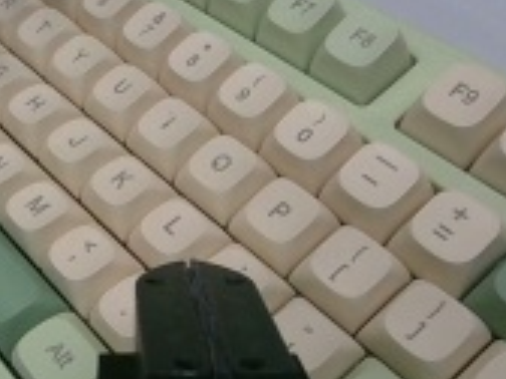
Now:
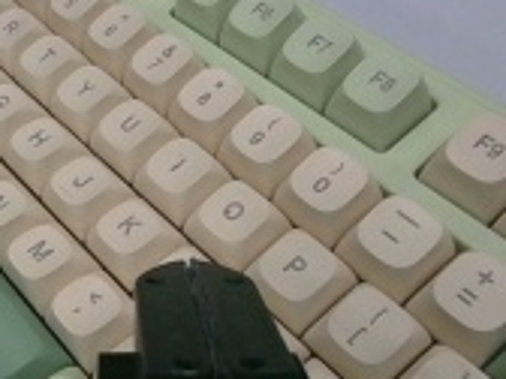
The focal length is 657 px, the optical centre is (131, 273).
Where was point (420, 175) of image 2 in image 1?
[399, 126]
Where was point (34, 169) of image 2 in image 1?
[31, 131]
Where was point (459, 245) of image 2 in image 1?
[435, 186]
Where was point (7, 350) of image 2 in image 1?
[5, 296]
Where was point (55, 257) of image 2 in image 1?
[51, 210]
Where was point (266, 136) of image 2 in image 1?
[252, 93]
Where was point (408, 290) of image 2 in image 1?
[387, 230]
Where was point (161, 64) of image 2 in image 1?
[151, 31]
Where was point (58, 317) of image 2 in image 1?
[55, 265]
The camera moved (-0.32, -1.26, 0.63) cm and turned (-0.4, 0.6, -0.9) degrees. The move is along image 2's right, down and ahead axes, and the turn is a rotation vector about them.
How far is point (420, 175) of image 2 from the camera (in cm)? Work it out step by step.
Same point in image 1: (399, 126)
Lens distortion: small
With the camera's turn undone = (399, 126) rotated by (0.4, -0.6, 0.9) degrees = (394, 126)
Disparity in y = 126 − 175 = -49 px
Pixels from centre = 126 − 273 = -147 px
Depth = (focal length × move down − pixels from centre × move ahead) ÷ disparity = (657 × (-1.26) − (-147) × 0.63) ÷ (-49) = (-827.82 − (-92.61)) ÷ (-49) = -735.21 ÷ (-49) = 15.0 cm
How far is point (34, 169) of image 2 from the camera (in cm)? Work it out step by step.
Same point in image 1: (31, 131)
Lens distortion: small
With the camera's turn undone = (31, 131) rotated by (0.4, -0.6, 0.9) degrees = (26, 124)
Disparity in y = 124 − 169 = -45 px
Pixels from centre = 124 − 273 = -149 px
Depth = (focal length × move down − pixels from centre × move ahead) ÷ disparity = (657 × (-1.26) − (-149) × 0.63) ÷ (-45) = (-827.82 − (-93.87)) ÷ (-45) = -733.95 ÷ (-45) = 16.3 cm
